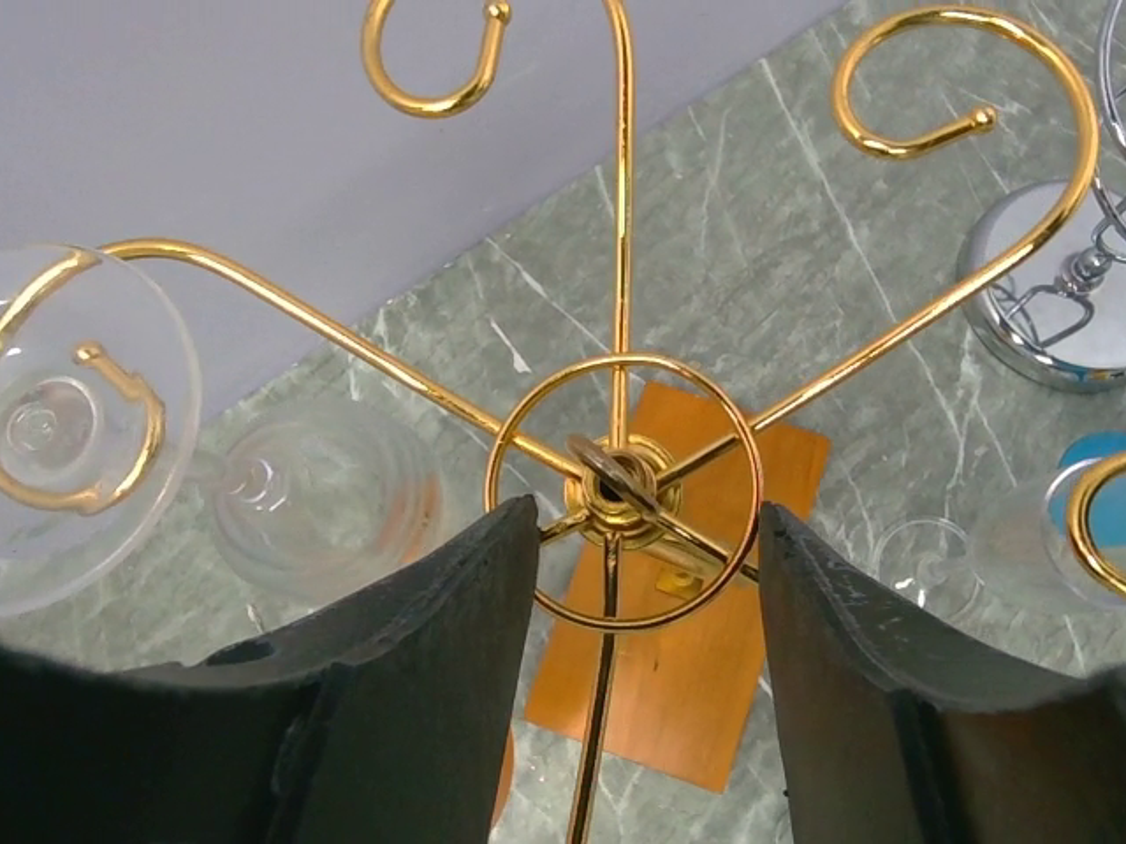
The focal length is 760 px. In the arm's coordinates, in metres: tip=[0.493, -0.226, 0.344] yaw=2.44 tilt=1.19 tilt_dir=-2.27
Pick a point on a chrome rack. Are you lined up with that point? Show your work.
Chrome rack: pixel (1079, 299)
Going straight down, the gripper lands at: (646, 515)
Offset right in the image: about 0.267 m
Offset up in the image: about 0.200 m
Image right, in the arm's axes = (cos(yaw), sin(yaw)) = (cos(2.44), sin(2.44)) = (-0.764, 0.645)
Image up, in the arm's axes = (-sin(yaw), cos(yaw)) = (-0.645, -0.764)
Move = offset right * image right + offset up * image up = 0.267 * (-0.764, 0.645) + 0.200 * (-0.645, -0.764) = (-0.333, 0.019) m
Target = tip + move = (0.493, -0.226) + (-0.333, 0.019) = (0.160, -0.207) m
Length of the move = sqrt((-0.333)^2 + 0.019^2) = 0.334 m
Lined up (within 0.02 m)? 0.334 >= 0.02, so no
